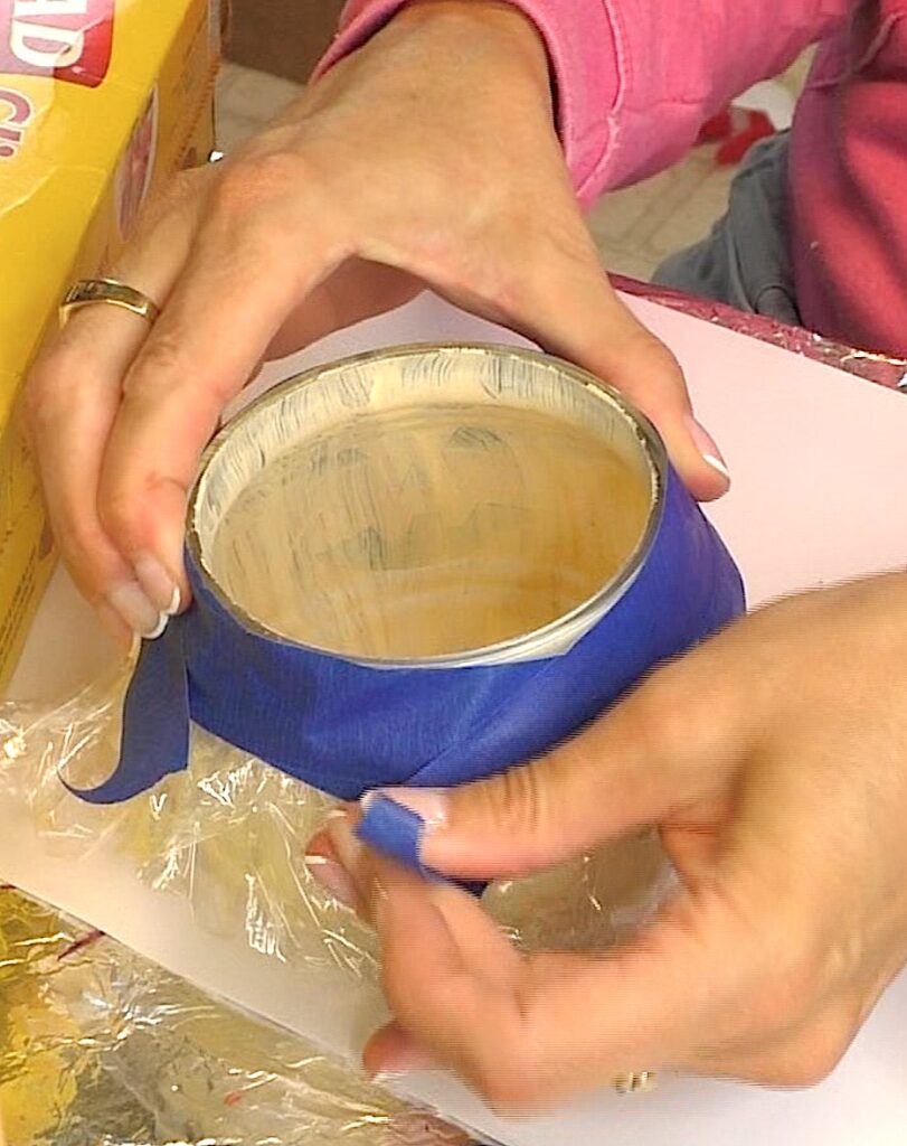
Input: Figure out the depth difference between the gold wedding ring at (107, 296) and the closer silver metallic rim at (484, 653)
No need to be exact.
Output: 5 inches
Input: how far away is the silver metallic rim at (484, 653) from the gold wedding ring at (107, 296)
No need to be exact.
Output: 7 inches
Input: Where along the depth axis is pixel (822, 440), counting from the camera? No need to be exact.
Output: 28 inches
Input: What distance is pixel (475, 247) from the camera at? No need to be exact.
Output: 26 inches
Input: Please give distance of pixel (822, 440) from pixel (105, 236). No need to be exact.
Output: 8 inches
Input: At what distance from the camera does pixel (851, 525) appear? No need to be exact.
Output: 27 inches
